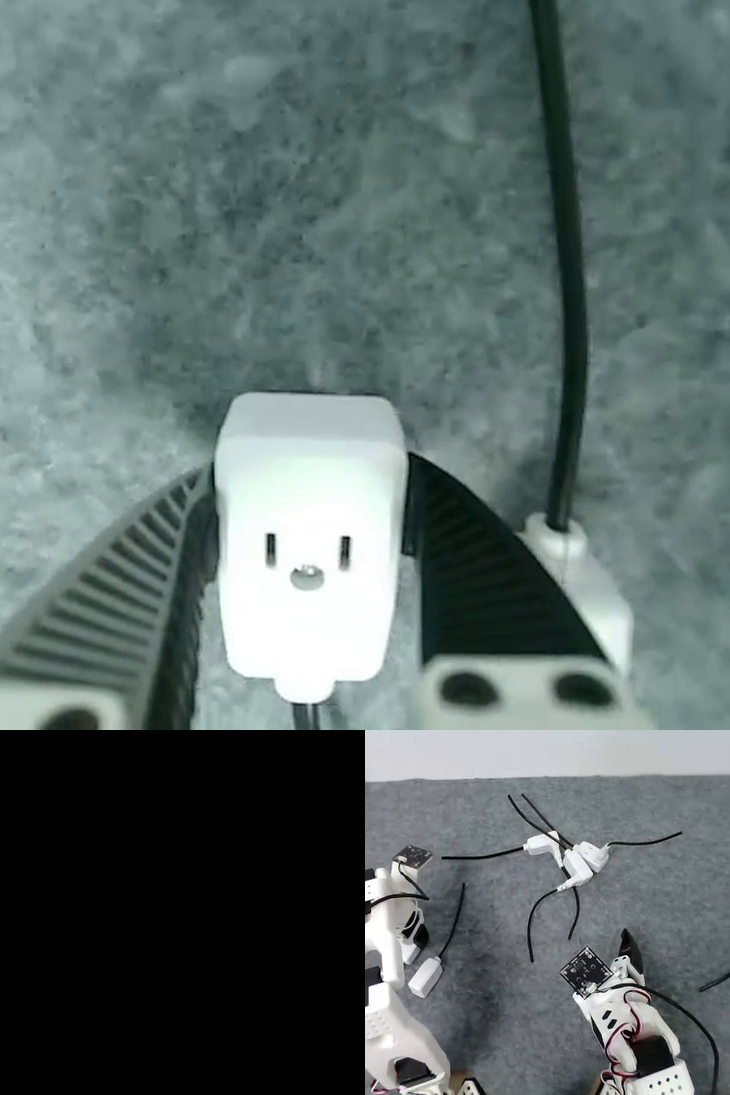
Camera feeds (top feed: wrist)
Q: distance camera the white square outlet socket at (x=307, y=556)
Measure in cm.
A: 11.4
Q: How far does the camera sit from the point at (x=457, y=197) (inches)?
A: 4.3
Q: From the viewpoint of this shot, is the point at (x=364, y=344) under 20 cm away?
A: yes
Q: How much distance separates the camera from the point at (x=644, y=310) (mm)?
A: 119
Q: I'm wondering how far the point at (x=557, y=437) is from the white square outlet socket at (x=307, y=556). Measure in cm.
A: 5.1
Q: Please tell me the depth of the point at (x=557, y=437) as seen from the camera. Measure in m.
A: 0.132
